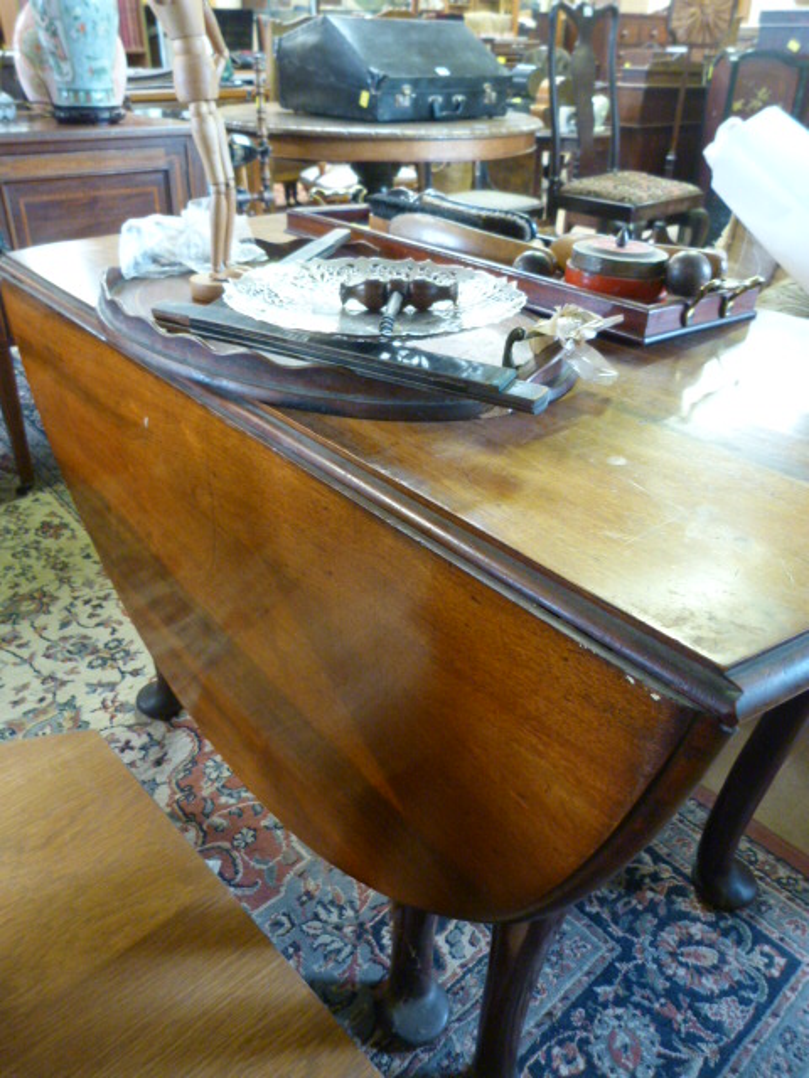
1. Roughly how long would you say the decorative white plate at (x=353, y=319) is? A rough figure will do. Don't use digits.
Thirty-two centimetres.
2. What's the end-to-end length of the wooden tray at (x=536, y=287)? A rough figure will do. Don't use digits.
Fifty-five centimetres.
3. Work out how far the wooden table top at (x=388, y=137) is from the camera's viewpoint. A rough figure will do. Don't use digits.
Two hundred eighty-three centimetres.
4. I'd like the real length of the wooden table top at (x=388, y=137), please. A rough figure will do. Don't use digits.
Seventy-five centimetres.
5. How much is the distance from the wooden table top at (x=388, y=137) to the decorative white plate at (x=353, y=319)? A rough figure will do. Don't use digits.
One hundred seventy-eight centimetres.
